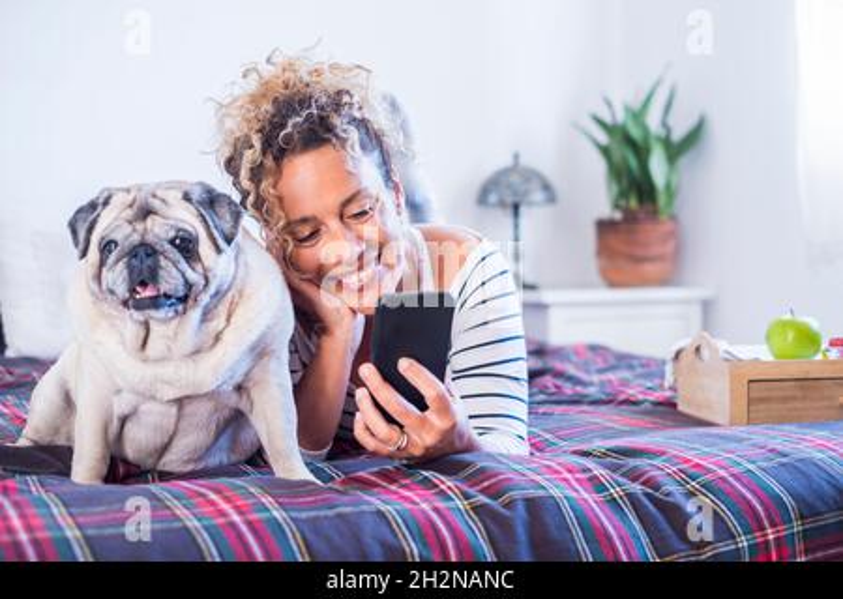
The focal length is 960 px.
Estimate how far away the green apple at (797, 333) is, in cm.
141.3
